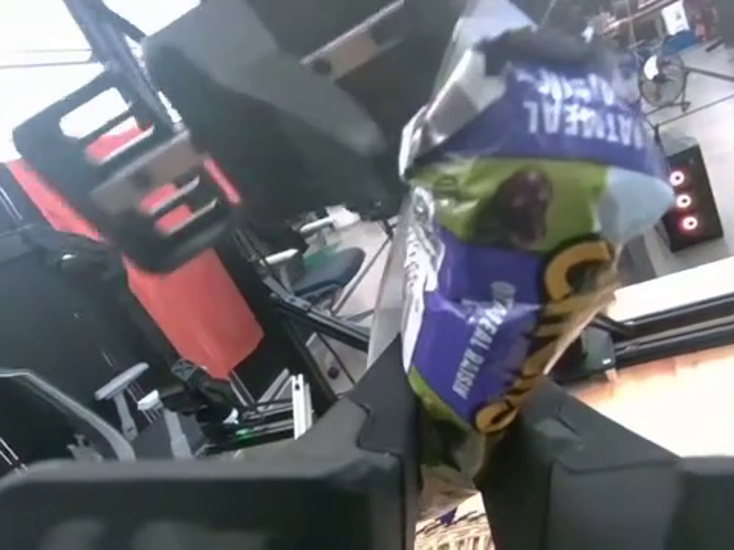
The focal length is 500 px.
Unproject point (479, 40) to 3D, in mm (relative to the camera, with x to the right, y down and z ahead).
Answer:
(14, -29, 59)

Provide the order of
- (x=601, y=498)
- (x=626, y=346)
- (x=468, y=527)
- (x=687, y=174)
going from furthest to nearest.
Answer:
(x=687, y=174), (x=626, y=346), (x=468, y=527), (x=601, y=498)

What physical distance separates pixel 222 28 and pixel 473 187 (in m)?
0.117

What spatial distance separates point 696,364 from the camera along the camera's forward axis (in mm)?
529

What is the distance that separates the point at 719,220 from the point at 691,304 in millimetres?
2154

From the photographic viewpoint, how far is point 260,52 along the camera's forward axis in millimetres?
144

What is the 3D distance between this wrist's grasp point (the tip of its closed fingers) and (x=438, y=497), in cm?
2.9

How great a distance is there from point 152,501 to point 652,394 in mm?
604

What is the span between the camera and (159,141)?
0.169 meters

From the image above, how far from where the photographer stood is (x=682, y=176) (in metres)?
2.274

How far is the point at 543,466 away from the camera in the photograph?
2.56 inches

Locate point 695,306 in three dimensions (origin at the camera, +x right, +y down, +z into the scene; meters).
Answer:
(0.410, 0.039, 0.585)

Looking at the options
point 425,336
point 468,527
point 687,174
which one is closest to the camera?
point 425,336

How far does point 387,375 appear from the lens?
0.080 metres

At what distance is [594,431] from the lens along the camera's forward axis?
2.42 inches

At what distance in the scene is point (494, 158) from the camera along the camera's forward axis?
0.059 metres

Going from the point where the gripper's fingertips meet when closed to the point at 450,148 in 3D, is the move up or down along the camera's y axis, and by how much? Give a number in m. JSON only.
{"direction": "up", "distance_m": 0.034}

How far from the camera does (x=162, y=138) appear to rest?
0.170m

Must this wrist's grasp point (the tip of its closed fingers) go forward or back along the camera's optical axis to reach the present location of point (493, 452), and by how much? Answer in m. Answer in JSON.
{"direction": "back", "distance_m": 0.028}

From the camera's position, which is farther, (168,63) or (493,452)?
(168,63)

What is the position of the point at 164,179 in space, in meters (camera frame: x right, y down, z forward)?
(-0.067, -0.032, 0.171)

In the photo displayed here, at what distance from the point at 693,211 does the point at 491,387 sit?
2770 mm

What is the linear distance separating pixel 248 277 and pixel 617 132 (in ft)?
2.185

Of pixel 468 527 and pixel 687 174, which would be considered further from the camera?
pixel 687 174

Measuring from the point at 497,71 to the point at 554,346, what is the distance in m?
0.037

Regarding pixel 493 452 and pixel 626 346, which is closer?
pixel 493 452

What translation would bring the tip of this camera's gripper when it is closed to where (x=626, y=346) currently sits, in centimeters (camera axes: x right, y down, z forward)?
(30.8, 7.1, 48.9)
